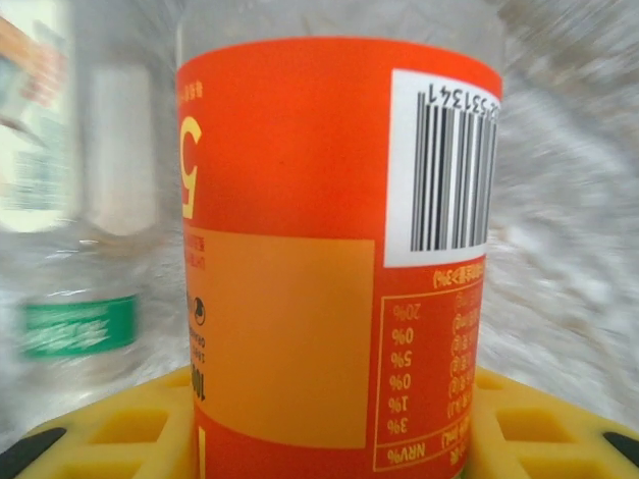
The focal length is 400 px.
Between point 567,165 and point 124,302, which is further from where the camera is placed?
point 567,165

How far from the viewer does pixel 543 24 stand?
17.8 cm

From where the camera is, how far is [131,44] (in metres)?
0.189

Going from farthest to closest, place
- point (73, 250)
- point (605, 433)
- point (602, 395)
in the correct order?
point (602, 395) → point (73, 250) → point (605, 433)

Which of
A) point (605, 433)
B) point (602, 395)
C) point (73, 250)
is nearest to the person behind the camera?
point (605, 433)

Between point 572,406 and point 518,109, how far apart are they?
148mm

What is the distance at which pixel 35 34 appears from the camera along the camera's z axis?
128mm

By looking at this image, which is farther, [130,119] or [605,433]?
[130,119]

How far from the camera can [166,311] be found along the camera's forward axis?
18.4cm

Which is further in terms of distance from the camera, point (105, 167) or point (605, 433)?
point (105, 167)

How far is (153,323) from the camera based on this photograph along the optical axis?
18.4cm

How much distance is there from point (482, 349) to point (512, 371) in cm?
1.6

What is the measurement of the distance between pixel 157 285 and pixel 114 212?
0.131 ft

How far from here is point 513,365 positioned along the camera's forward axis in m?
0.174

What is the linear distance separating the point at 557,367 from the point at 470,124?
6.37 inches

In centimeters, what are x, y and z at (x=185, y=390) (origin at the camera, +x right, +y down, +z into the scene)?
(-2.6, 2.9, 7.7)

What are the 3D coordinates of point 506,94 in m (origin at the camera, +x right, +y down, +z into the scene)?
(0.084, -0.066, 0.178)

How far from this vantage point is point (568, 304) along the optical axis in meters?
0.173

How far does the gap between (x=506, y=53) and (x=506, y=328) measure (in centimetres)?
12.4

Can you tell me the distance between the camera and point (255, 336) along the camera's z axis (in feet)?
0.172

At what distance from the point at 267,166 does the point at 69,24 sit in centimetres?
12.6

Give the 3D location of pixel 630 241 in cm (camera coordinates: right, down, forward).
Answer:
(13.7, 0.1, 17.3)

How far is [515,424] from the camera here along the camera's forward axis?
65 millimetres
